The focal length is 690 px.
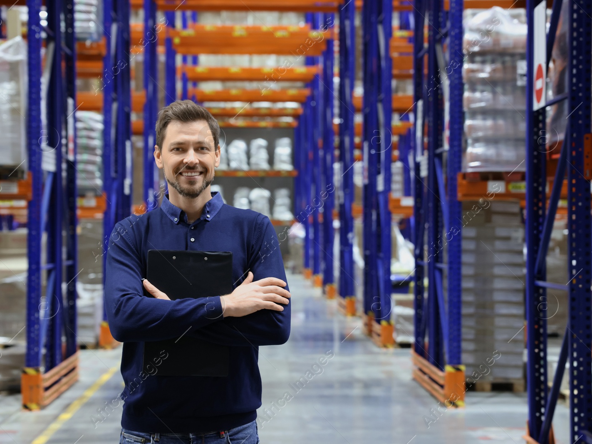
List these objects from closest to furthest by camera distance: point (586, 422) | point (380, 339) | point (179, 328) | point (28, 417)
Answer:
1. point (179, 328)
2. point (586, 422)
3. point (28, 417)
4. point (380, 339)

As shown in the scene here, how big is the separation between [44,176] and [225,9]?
6826mm

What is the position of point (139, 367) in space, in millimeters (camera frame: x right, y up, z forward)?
(-483, -451, 2134)

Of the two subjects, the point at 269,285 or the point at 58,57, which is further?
the point at 58,57

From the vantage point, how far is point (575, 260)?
13.8ft

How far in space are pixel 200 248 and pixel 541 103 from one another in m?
3.40

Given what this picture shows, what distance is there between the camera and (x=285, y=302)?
222 cm

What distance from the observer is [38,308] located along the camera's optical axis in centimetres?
643

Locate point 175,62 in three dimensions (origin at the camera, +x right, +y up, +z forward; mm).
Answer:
(-2462, 3252, 14067)

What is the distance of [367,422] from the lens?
240 inches

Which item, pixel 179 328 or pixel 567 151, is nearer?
pixel 179 328

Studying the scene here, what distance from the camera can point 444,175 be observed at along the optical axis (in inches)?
309

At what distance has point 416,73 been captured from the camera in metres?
8.21

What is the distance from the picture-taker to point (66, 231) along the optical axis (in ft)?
25.2

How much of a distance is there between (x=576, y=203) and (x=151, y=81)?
937 cm

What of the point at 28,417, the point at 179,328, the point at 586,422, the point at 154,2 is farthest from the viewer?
the point at 154,2

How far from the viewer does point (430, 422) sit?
6.04m

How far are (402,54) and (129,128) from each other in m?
4.64

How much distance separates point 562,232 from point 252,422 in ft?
32.1

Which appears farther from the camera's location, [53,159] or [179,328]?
[53,159]

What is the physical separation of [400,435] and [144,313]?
4.12 metres

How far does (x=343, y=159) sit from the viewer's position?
13.9 metres

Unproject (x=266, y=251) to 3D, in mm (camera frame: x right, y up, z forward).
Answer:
(-96, -98, 2283)
